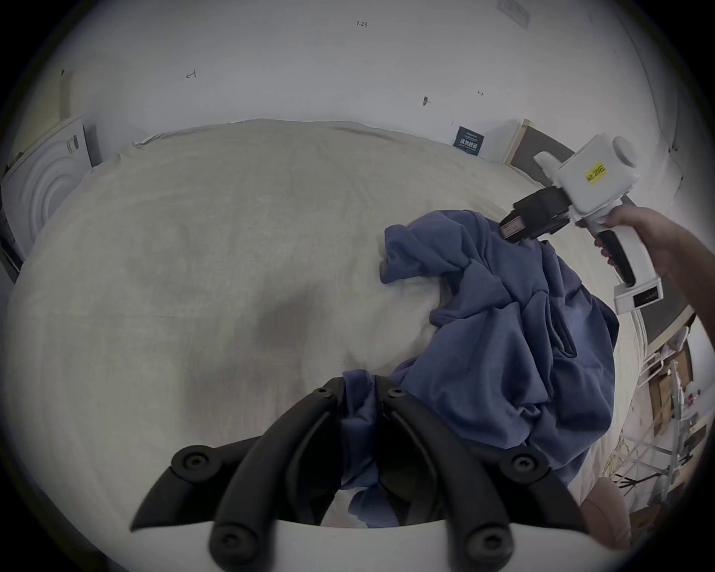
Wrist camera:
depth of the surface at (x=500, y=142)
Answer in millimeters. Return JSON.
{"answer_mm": 822}
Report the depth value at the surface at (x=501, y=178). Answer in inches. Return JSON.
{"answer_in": 22}
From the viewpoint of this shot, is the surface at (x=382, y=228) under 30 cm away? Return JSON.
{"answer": true}
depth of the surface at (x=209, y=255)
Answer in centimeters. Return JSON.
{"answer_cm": 16}
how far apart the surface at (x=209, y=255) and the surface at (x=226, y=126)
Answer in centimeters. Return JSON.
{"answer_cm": 64}
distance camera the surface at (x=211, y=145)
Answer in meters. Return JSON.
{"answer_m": 0.33}
